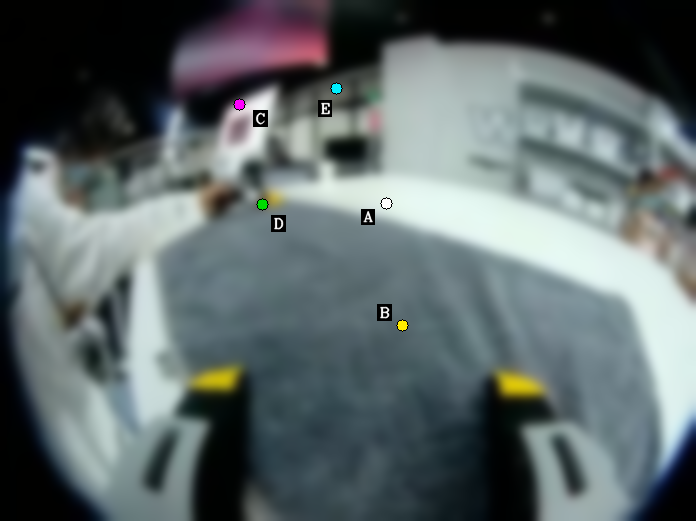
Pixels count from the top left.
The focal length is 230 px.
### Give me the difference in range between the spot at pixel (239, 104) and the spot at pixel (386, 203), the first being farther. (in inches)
4.6 inches

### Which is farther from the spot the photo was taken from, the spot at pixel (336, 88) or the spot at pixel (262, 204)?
the spot at pixel (336, 88)

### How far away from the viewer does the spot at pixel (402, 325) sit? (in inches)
6.1 inches

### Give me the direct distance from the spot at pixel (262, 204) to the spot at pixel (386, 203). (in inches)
11.1 inches

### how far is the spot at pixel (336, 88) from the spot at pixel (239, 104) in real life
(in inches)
158.3 inches

